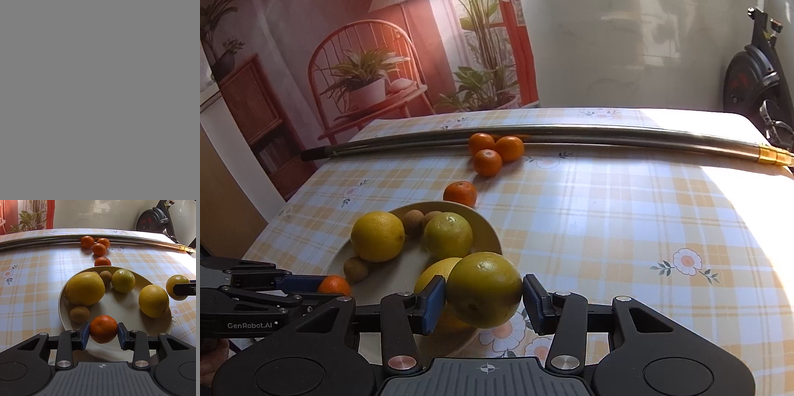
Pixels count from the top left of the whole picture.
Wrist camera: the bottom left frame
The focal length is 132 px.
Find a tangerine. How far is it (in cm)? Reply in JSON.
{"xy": [103, 328], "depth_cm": 13.9}
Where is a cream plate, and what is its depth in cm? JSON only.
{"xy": [120, 354], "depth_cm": 17.0}
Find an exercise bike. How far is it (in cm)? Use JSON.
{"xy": [161, 218], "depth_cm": 104.3}
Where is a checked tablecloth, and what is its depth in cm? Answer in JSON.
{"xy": [17, 289], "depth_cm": 22.7}
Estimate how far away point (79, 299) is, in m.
0.199
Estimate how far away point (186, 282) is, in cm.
18.3
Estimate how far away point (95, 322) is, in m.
0.146
